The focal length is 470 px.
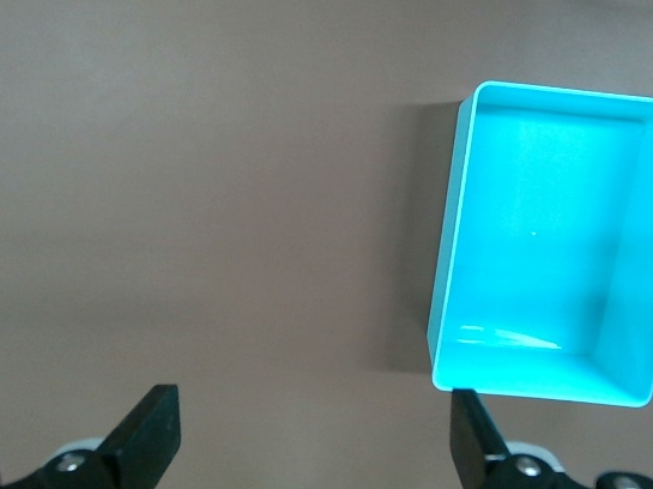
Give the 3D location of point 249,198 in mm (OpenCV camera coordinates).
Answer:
(-90, -55, 553)

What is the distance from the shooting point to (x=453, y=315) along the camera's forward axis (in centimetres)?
58.0

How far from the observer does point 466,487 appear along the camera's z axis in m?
0.124

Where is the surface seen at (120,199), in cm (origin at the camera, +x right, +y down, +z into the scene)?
(-24.4, -5.4, 56.0)

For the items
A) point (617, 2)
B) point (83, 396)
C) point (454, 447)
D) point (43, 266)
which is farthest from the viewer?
point (83, 396)

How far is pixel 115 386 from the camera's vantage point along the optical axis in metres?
0.620

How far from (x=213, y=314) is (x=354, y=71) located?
0.339 m

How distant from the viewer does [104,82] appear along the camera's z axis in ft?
1.732

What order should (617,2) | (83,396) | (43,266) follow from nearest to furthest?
1. (617,2)
2. (43,266)
3. (83,396)

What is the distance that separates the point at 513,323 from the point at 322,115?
0.349 m

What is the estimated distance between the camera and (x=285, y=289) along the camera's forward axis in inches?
22.76

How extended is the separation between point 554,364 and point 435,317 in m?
0.173

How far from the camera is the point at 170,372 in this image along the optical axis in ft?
2.006

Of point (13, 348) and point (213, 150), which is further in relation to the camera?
point (13, 348)

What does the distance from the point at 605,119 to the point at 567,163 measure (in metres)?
0.065

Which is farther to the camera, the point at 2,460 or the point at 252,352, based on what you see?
the point at 2,460

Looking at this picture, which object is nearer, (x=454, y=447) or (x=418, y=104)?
(x=454, y=447)

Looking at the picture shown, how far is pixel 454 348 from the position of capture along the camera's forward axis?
0.576 meters

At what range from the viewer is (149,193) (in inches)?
21.90

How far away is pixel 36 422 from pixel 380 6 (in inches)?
26.80

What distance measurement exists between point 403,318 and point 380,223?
12.5 centimetres

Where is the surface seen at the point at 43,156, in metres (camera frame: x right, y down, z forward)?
(-0.330, -0.103, 0.551)

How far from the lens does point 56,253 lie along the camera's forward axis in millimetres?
579
